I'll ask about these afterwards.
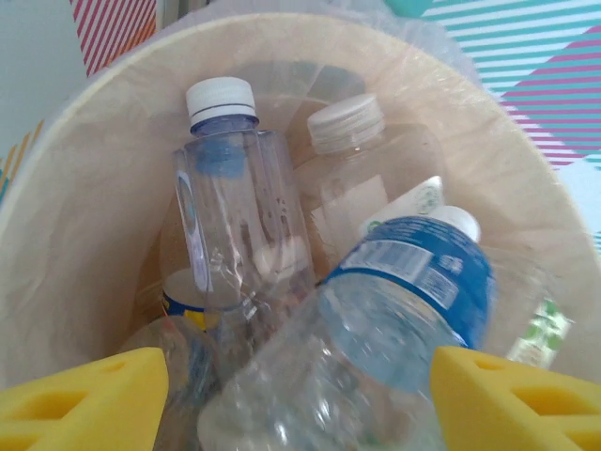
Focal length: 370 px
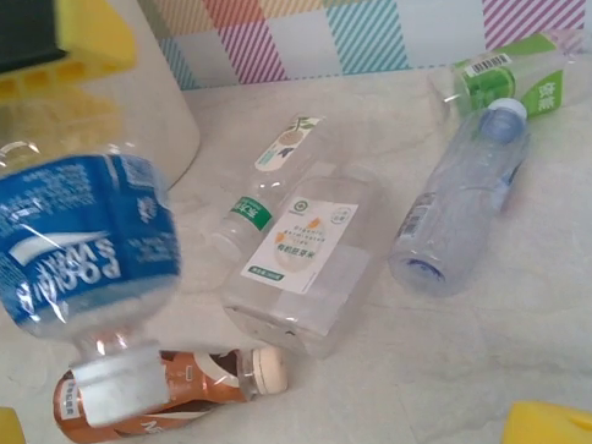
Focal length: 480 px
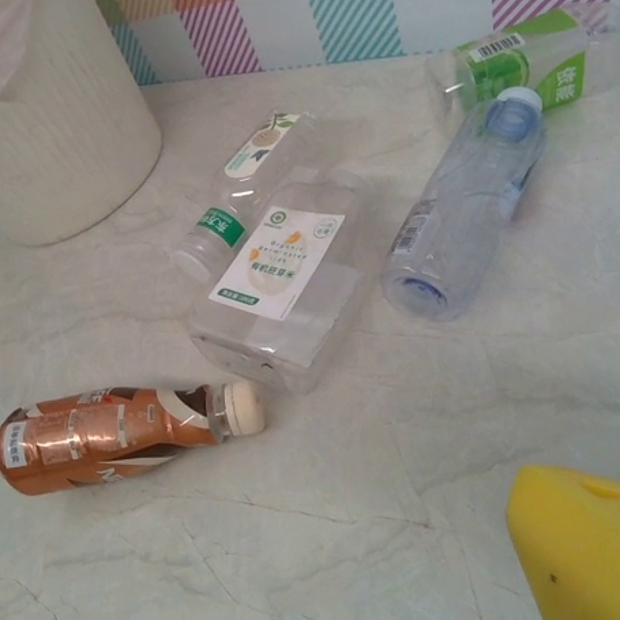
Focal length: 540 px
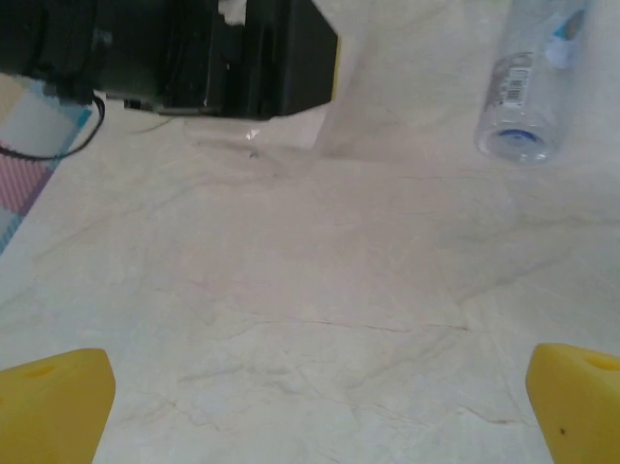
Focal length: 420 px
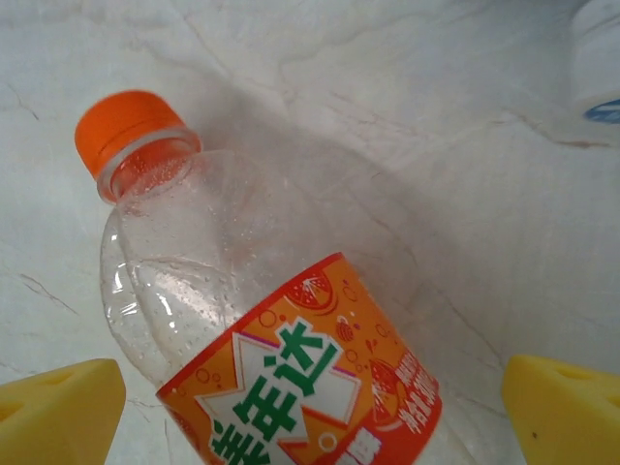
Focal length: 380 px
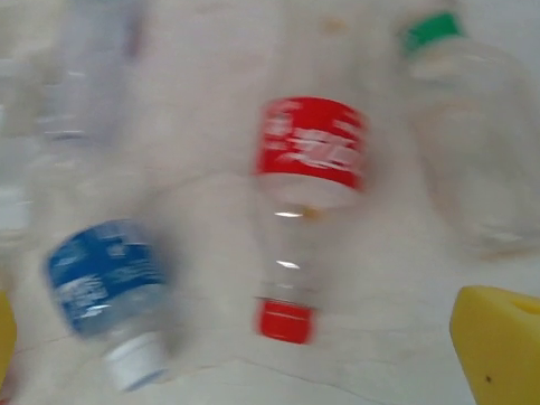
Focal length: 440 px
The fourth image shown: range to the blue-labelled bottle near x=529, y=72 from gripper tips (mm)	264
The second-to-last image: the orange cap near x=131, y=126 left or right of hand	left
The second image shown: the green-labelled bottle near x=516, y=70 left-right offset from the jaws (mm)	213 to the right
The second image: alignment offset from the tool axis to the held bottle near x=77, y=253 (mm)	58 to the left; 3 up
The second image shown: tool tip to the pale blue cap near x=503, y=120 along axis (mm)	320
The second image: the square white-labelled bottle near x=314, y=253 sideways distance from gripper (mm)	42 to the right
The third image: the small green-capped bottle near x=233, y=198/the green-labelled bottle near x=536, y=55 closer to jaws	small green-capped bottle
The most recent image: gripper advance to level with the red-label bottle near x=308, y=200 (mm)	130
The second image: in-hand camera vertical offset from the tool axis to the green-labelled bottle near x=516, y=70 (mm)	31 up
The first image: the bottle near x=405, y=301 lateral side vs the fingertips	right
